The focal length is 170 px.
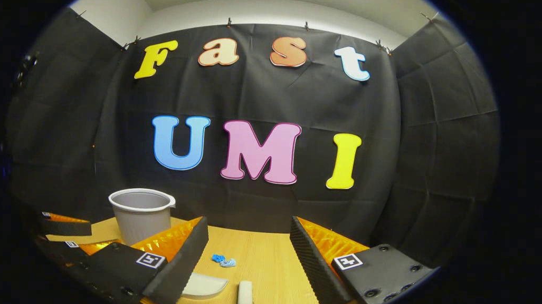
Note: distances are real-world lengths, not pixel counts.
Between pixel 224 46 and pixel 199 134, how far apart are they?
61.2 centimetres

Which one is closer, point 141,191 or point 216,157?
point 141,191

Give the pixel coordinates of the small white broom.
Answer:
(244, 300)

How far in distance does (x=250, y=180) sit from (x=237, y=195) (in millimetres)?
100

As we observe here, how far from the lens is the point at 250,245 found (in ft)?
1.980

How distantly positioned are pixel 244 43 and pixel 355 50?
736 millimetres

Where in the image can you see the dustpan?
[205, 285]

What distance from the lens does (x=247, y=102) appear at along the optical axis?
76.6cm

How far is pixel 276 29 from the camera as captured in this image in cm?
81.5

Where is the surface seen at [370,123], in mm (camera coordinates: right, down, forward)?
(545, -168, 788)

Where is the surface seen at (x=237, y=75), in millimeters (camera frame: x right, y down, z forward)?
(-163, -448, 770)

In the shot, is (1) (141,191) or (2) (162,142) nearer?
(1) (141,191)

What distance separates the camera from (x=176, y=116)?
2.438 ft

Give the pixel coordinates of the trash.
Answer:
(225, 263)

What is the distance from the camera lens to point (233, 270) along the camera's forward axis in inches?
15.89

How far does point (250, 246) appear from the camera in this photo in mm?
593

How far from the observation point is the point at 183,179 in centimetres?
74.3

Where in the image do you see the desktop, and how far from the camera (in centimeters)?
[268,269], 43.4 centimeters

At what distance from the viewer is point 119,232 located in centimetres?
42.3

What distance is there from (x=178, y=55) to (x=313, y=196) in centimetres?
117.4

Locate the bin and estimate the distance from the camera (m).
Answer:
(141, 213), 0.313 m
